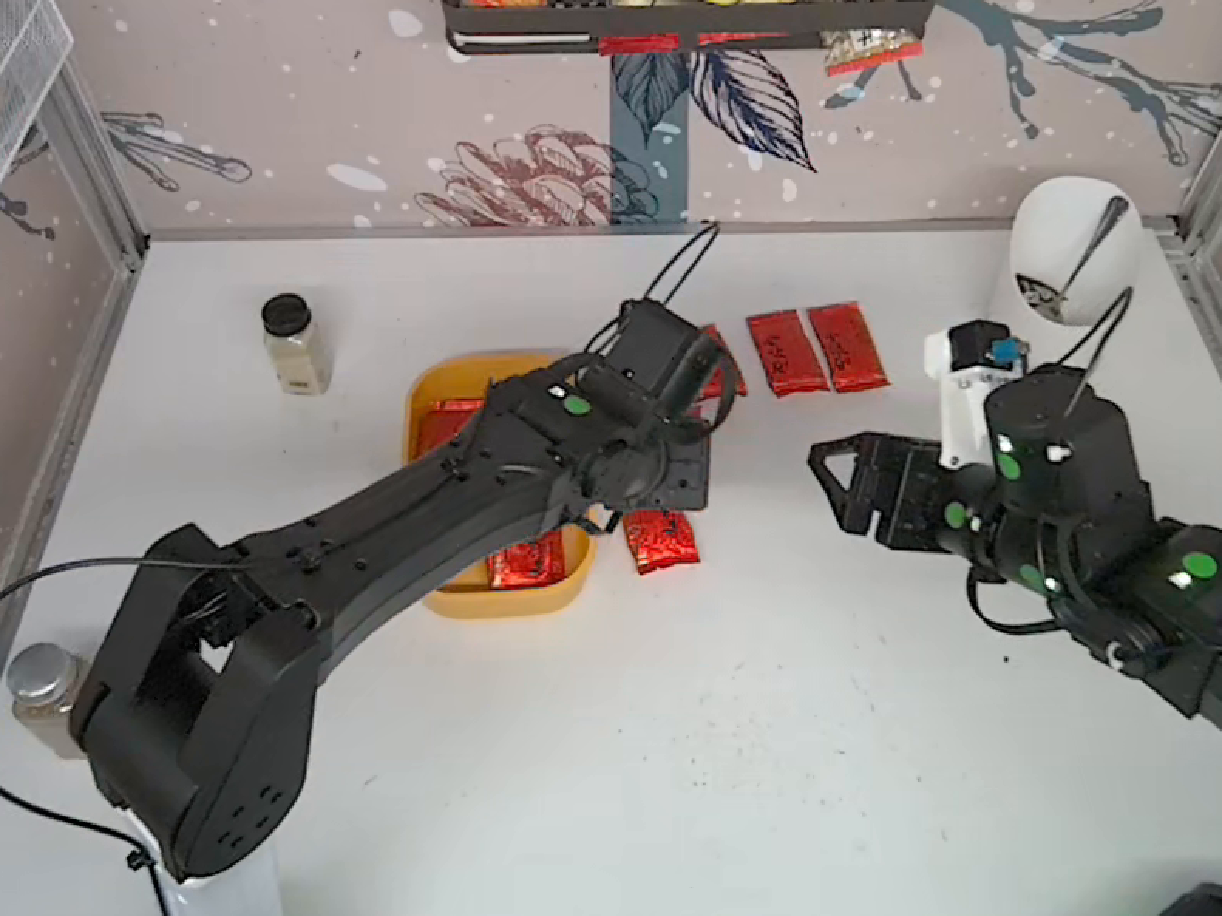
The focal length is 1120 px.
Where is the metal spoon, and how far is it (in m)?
(1049, 301), 1.100 m
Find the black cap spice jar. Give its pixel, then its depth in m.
(298, 352), 1.042 m
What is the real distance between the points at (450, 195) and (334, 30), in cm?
23.0
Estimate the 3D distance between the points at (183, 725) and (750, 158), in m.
0.886
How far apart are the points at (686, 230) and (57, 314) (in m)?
0.681
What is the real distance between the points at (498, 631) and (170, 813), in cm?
47.6
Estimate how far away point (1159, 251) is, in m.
1.214
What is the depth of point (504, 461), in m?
0.586
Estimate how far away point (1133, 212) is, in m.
1.012
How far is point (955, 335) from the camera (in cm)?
70.7
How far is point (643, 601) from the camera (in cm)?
95.3
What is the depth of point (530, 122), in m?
1.186
